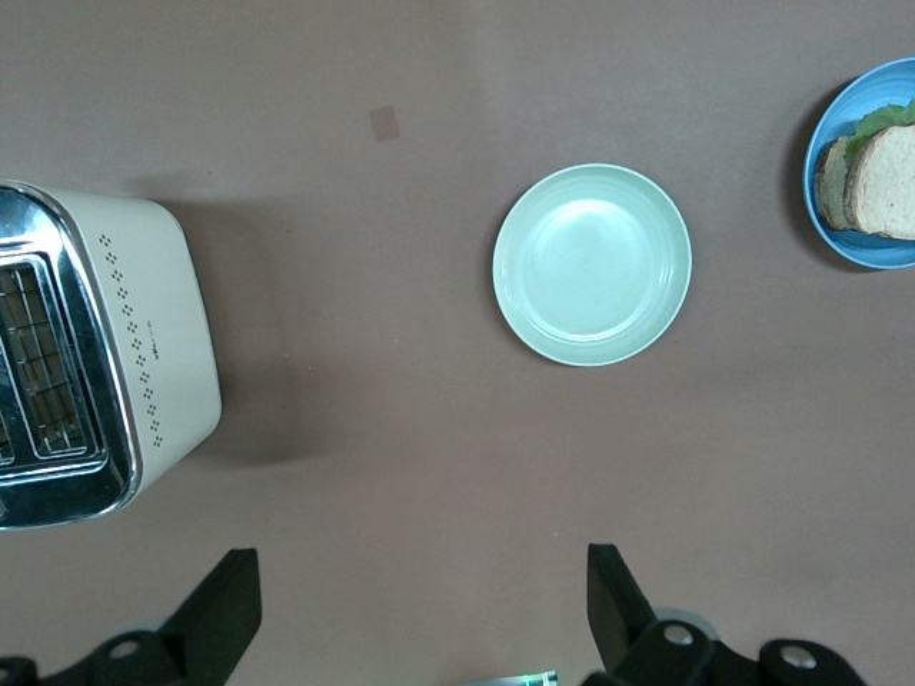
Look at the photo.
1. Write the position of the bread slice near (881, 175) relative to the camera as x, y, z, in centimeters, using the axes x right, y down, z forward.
[38.6, -16.0, 50.5]
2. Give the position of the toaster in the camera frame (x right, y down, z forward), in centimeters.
[-25.5, 2.4, 39.7]
